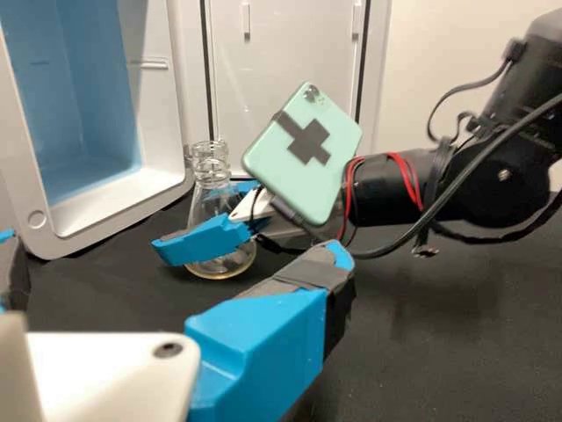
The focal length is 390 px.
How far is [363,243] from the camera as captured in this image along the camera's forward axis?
0.48 meters

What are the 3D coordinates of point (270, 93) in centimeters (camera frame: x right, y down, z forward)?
(-1.2, -17.1, 56.6)

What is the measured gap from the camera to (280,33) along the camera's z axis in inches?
21.07

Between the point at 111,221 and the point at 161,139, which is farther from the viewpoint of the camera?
the point at 161,139

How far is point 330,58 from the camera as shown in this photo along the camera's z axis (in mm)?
540

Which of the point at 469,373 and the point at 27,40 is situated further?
the point at 27,40

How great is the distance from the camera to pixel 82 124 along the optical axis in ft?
2.21

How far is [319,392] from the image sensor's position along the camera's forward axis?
0.28 metres

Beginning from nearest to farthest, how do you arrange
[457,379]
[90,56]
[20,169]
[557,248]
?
[457,379]
[20,169]
[557,248]
[90,56]

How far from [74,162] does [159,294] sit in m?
0.40

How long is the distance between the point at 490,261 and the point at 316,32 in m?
0.36

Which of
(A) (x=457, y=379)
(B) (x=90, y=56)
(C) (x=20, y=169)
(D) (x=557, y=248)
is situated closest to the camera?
(A) (x=457, y=379)

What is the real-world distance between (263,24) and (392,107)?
286mm

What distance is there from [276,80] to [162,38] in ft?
0.53

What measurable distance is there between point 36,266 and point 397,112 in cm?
59.1

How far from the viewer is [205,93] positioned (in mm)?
571

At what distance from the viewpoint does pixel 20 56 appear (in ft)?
1.88

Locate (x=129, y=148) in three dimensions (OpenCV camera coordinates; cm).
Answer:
(-24.4, -10.5, 64.4)

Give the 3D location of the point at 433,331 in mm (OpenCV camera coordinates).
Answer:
(132, 102, 340)

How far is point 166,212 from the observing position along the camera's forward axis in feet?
1.83

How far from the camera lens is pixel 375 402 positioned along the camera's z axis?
0.903 ft

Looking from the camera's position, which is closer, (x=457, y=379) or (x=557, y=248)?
(x=457, y=379)

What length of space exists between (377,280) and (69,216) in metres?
0.37
